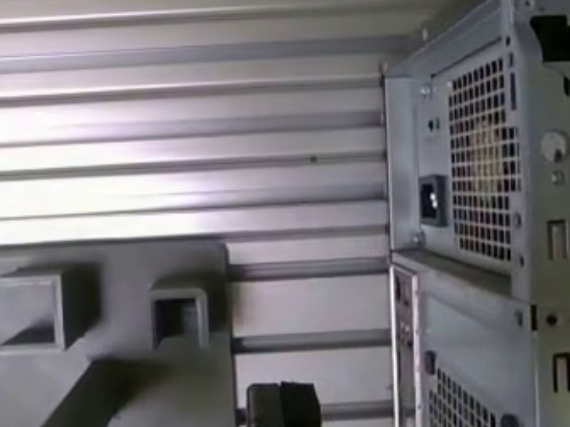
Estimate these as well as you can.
**I'd like the distance from the camera to the spot at <431, 73>. Report lengths in centimetres.**
Estimated at 32.0 cm.

**When you look at this picture and think about how far things are from the camera, which would you say is nearer, the spot at <555, 419> or the spot at <255, 334>?**
The spot at <555, 419> is closer to the camera.

**For this image, determine the depth of the spot at <131, 314>. Report lengths in centimetres.**
It's roughly 35.4 cm from the lens.

